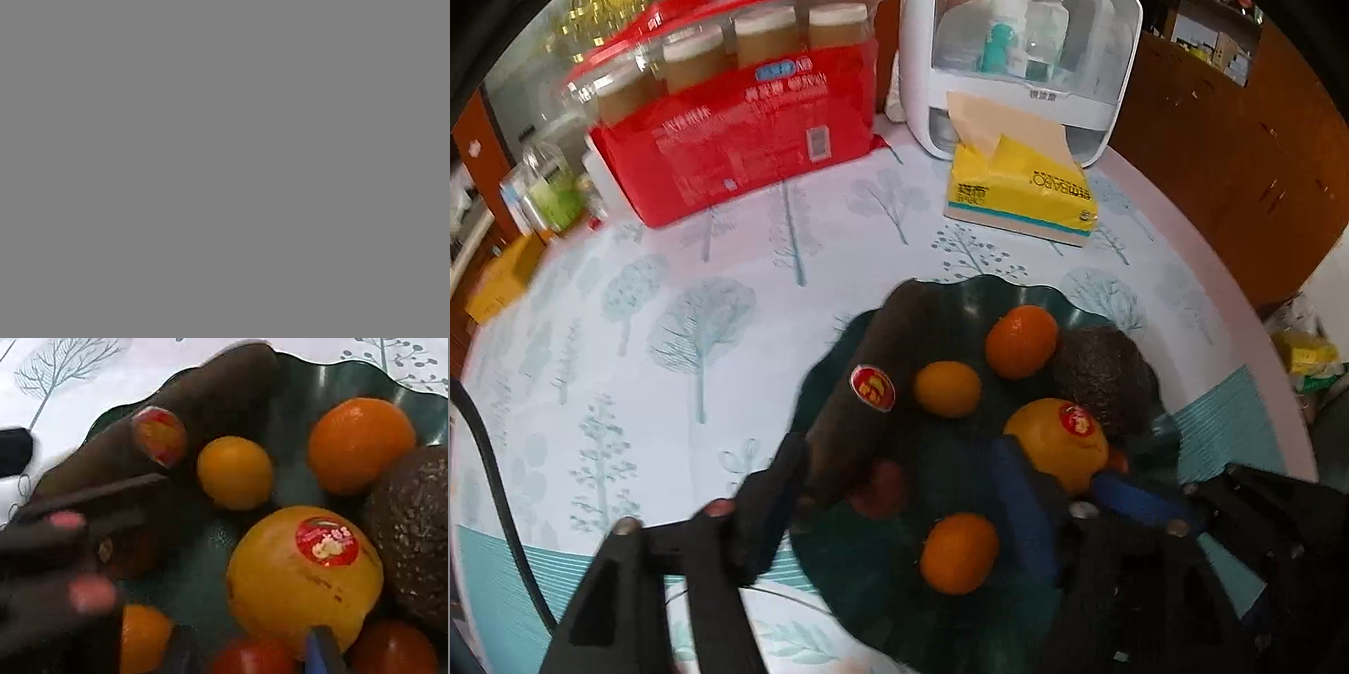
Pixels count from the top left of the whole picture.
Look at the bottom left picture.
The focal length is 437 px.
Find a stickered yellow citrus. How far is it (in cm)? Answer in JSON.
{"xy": [302, 580], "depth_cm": 12.5}
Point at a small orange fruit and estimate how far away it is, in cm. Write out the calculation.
Location: (235, 473)
Edge pixels: (197, 474), (273, 474)
Size in the image = 273 − 197 = 76 px
Real size ≈ 3.3 cm
Distance from the camera = focal length × real size / size in the image = 437 × 3.3 / 76 = 19.0 cm
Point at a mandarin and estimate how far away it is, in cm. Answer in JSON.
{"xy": [358, 443], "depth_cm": 16.5}
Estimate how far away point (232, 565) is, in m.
0.143
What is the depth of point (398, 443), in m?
0.162
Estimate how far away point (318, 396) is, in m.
0.209
